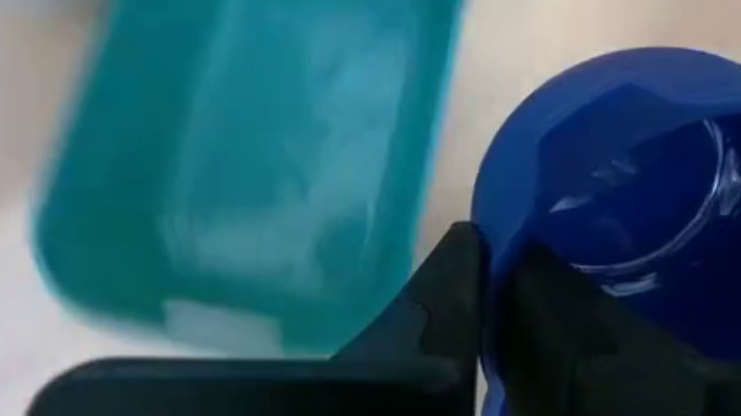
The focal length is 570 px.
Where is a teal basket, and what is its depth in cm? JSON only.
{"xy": [238, 189], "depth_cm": 22.7}
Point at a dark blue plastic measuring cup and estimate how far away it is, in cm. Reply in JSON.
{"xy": [720, 187], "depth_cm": 13.5}
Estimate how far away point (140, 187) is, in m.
0.205
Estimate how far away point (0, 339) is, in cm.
20.4
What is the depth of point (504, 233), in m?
0.091
